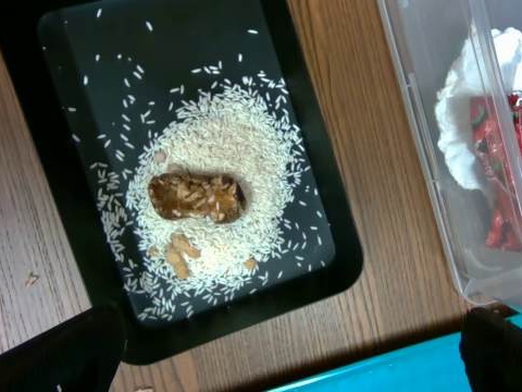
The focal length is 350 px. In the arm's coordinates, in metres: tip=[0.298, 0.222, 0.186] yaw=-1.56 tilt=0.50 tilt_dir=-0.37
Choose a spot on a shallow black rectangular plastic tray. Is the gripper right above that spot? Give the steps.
Shallow black rectangular plastic tray: pixel (157, 341)
Going straight down, the gripper lands at: (245, 240)
Offset right in the picture ≈ -0.066 m
Offset up in the picture ≈ -0.074 m
Picture right, in the arm's axes = (cos(yaw), sin(yaw)) = (cos(-1.56), sin(-1.56)) = (0.011, -1.000)
Picture up, in the arm's axes = (-sin(yaw), cos(yaw)) = (1.000, 0.011)
Move = offset right × picture right + offset up × picture up = -0.066 × (0.011, -1.000) + (-0.074) × (1.000, 0.011) = (-0.075, 0.065) m
New position = tip + move = (0.298, 0.222) + (-0.075, 0.065) = (0.223, 0.287) m
Length of the move = √((-0.075)² + 0.065²) = 0.099 m
Lined up (within 0.02 m)? 0.099 ≥ 0.02, so no
